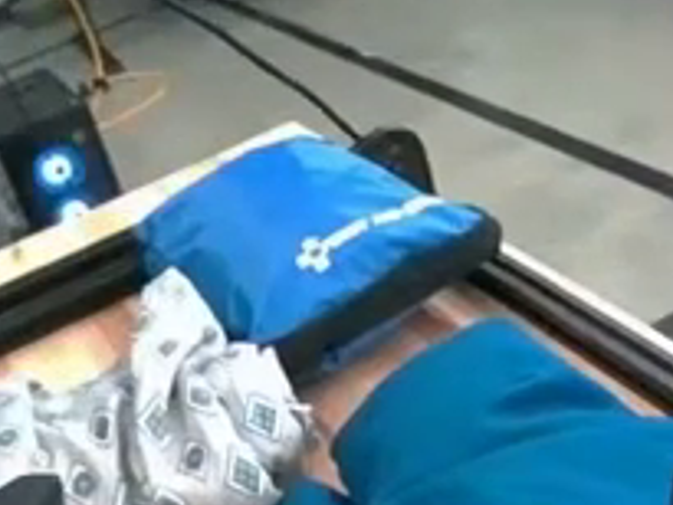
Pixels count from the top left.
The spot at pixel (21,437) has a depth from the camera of 0.50 m.
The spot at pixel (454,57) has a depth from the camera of 3.60 m.
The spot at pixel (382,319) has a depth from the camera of 0.61 m.
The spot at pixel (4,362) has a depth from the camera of 0.74 m.
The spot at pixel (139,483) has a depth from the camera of 0.48 m.
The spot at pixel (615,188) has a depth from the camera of 2.59 m.
